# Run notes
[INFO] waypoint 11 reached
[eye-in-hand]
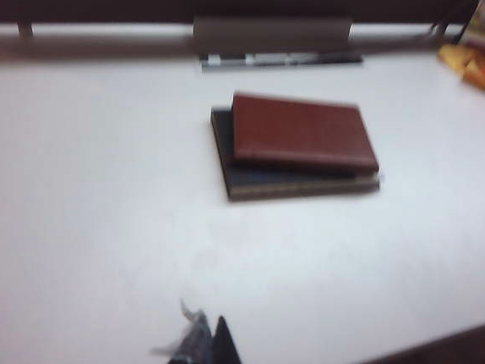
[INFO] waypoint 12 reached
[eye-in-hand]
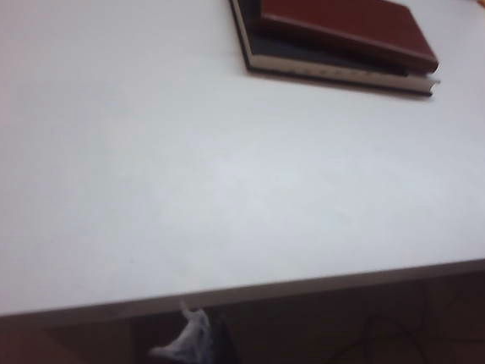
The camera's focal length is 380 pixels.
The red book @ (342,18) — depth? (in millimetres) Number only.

451

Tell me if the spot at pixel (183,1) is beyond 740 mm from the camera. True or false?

False.

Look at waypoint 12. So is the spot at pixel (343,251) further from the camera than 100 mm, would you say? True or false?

True.

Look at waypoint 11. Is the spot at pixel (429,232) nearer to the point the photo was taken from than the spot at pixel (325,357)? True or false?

False.

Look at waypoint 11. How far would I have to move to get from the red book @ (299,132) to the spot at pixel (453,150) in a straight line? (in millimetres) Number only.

310

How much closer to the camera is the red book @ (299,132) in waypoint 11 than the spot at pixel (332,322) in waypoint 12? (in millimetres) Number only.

473

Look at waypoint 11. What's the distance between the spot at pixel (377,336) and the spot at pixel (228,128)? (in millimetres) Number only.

358

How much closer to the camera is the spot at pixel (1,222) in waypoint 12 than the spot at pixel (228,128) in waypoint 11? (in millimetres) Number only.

376

